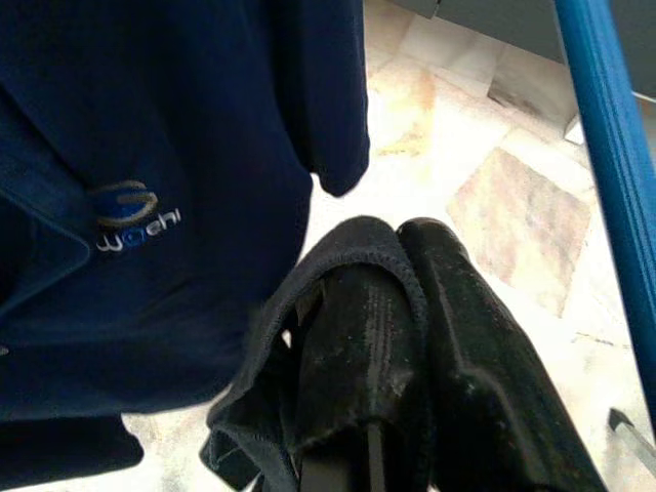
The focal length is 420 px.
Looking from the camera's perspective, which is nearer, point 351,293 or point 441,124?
point 351,293

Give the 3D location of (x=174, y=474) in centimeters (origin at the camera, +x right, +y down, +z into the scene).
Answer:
(-24.0, 36.3, 64.6)

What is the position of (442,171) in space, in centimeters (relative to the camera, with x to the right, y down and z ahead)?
(23.6, -14.5, 86.7)

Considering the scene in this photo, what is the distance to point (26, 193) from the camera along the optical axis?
0.141 metres

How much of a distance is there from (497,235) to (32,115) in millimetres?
815

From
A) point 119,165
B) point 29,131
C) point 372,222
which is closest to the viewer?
point 372,222

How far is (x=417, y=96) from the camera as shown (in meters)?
0.926

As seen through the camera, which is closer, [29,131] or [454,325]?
[454,325]

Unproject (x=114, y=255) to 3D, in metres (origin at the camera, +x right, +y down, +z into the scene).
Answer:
(-0.103, 0.007, 0.199)

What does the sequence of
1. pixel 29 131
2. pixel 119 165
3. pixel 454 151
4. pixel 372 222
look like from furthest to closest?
pixel 454 151
pixel 119 165
pixel 29 131
pixel 372 222

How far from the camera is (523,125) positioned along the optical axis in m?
0.918

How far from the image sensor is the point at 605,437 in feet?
2.322

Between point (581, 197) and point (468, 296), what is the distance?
3.131ft

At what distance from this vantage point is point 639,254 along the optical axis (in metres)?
0.075

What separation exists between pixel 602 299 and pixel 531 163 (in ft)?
1.007

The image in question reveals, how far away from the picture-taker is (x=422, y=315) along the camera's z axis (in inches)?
2.45

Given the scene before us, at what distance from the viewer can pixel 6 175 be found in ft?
0.442

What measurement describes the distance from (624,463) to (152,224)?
0.847 meters

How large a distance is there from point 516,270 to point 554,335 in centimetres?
13.5

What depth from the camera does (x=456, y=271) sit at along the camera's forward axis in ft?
0.228

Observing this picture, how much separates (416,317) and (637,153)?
0.177 feet

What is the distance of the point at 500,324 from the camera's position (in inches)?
2.39

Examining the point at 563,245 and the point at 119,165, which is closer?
the point at 119,165
